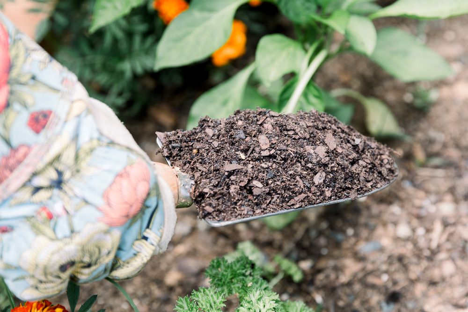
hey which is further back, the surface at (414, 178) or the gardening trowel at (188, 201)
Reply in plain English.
Of the pair the surface at (414, 178) and the gardening trowel at (188, 201), the one farther out is the surface at (414, 178).
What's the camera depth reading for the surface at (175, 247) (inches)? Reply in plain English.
From the viewpoint of this photo, the surface at (175, 247) is 24.3in away.
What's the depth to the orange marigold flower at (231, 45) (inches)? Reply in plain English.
Along the camera's viewing axis, the orange marigold flower at (231, 45) is 25.8in out.
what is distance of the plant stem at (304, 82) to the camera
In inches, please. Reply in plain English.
Measured from the camera, the plant stem at (304, 82) is 20.3in away.
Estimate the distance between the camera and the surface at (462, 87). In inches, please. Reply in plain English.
The camera sees the surface at (462, 87) at a depth of 26.6in.
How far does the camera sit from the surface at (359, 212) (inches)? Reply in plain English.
In this image, the depth of the surface at (359, 212) is roughly 24.0in.
